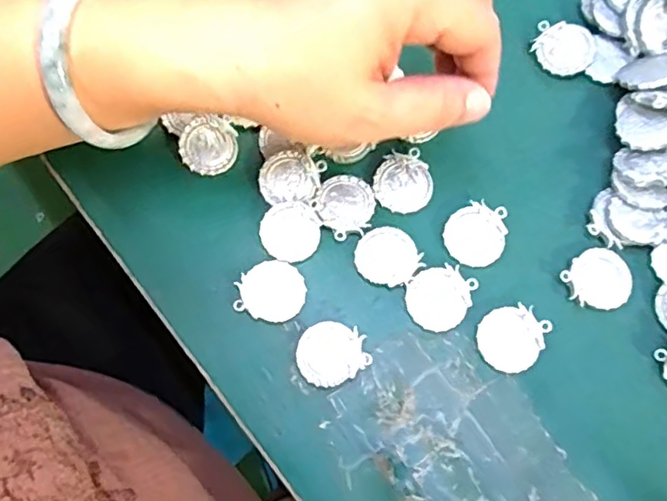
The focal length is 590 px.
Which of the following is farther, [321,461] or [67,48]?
[321,461]

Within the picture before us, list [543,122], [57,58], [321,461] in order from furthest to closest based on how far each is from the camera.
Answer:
[543,122], [321,461], [57,58]

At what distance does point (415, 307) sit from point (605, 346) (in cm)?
8.5

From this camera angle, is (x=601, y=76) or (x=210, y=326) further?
(x=601, y=76)

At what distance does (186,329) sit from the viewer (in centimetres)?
26.3

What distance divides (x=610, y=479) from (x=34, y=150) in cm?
28.4

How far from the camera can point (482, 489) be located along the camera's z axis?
0.24m

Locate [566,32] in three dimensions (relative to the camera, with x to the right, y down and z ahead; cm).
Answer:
(11.8, -11.1, 30.2)

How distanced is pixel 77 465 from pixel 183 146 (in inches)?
5.78

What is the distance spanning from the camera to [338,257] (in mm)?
271

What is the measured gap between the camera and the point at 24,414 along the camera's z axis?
0.20 meters

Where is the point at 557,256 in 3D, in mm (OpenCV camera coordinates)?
(103, 3, 272)

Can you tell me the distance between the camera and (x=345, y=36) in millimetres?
196

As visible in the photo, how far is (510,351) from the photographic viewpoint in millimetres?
257

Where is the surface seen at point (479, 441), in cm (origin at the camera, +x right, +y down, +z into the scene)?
(6.2, 8.1, 25.1)

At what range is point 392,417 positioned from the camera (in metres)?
0.25

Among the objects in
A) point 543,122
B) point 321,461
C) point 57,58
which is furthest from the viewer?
point 543,122

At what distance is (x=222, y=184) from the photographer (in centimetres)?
28.4

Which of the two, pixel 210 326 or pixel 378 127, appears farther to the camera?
pixel 210 326

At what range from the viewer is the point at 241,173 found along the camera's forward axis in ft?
0.94

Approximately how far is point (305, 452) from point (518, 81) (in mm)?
206

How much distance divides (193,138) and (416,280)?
4.92 inches

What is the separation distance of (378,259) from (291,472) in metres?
0.10
